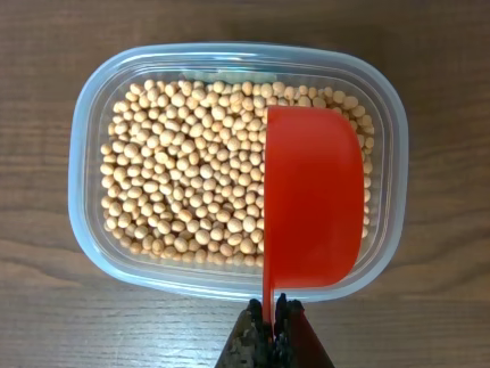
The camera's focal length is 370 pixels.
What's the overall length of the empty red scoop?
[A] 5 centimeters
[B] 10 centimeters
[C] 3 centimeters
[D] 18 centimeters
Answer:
[A] 5 centimeters
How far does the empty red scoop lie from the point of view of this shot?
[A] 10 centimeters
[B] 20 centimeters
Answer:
[A] 10 centimeters
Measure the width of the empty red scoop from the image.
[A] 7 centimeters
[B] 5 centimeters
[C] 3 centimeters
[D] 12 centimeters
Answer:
[C] 3 centimeters
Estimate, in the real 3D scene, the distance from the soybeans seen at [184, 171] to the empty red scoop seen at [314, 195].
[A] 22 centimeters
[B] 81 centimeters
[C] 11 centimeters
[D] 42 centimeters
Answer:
[C] 11 centimeters
